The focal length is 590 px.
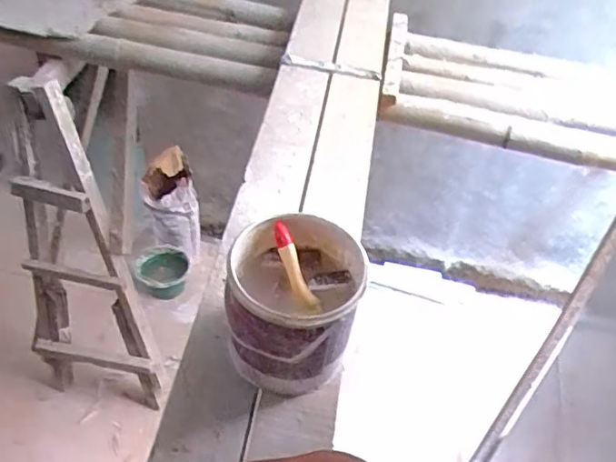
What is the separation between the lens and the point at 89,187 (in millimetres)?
1913

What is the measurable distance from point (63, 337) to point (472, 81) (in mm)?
1885

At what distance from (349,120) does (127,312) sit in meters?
1.246

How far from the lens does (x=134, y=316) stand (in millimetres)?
2139

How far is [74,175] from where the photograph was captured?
1.923 meters

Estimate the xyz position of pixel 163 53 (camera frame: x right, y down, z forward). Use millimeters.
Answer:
(-467, -576, 1925)

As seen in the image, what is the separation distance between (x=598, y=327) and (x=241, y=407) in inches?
22.75

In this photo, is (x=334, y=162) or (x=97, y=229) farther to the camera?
(x=97, y=229)

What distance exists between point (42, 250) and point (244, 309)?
6.947 feet

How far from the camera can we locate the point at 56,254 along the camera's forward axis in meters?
2.574

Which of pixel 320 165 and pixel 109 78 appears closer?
pixel 320 165

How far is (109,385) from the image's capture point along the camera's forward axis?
2.653 metres

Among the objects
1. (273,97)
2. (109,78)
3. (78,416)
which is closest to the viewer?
(273,97)

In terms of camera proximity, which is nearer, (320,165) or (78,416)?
(320,165)

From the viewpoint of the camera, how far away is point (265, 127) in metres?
1.323

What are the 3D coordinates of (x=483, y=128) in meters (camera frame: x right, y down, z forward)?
(0.458, -0.266, 1.548)

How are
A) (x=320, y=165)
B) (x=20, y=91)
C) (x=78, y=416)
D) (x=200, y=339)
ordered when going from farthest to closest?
(x=78, y=416), (x=20, y=91), (x=320, y=165), (x=200, y=339)

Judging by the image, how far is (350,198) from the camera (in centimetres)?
121.5

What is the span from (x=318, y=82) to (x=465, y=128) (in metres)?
0.415

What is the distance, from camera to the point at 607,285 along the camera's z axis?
948mm

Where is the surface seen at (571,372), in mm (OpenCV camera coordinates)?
(442, 237, 998)

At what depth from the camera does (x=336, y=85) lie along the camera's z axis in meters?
1.459

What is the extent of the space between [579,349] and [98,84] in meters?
1.978
